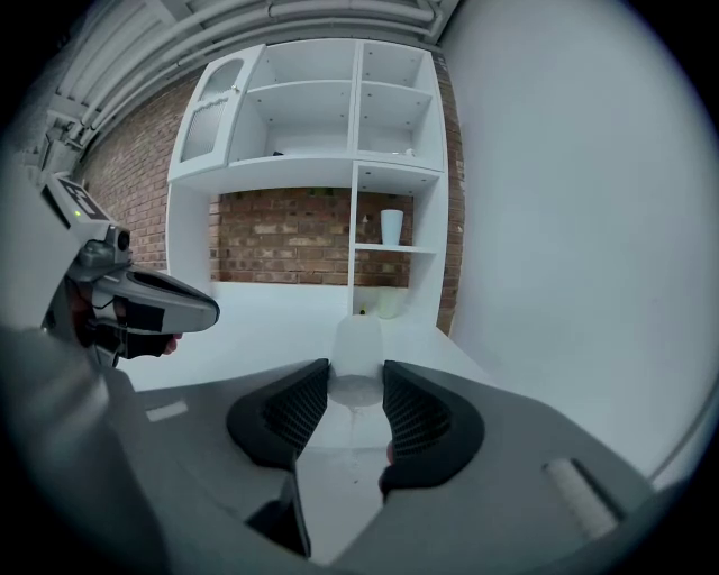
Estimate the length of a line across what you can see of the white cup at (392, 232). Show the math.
Real size ≈ 12.6 cm
Opposite edges: (392, 209), (392, 246)
Apparent size = 246 - 209 = 37 px
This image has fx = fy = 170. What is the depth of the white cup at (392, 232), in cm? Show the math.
Depth = focal length × real size / apparent size = 170 × 12.6 / 37 = 57.9 cm
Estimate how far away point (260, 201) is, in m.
0.72
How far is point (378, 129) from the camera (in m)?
0.63
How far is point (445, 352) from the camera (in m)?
0.39
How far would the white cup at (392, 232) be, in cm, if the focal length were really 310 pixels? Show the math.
Depth = focal length × real size / apparent size = 310 × 12.6 / 37 = 105.6 cm
